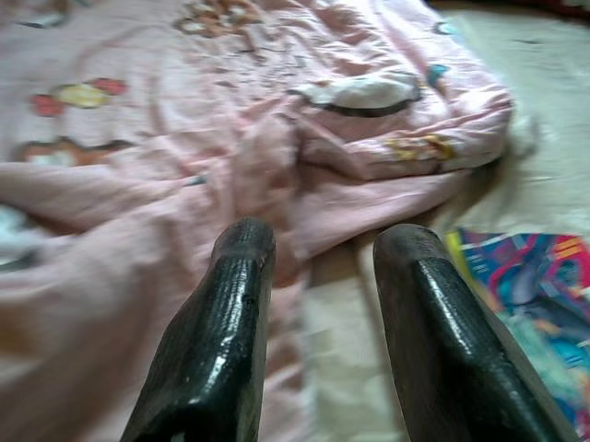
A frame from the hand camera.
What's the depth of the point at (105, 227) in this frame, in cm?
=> 23.8 centimetres
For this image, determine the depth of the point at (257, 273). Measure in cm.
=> 7.2 centimetres
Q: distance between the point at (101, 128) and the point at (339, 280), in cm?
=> 32.8 centimetres
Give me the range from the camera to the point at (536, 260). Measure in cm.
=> 34.6 centimetres
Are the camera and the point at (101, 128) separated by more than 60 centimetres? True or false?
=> false
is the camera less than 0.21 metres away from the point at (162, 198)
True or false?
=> false
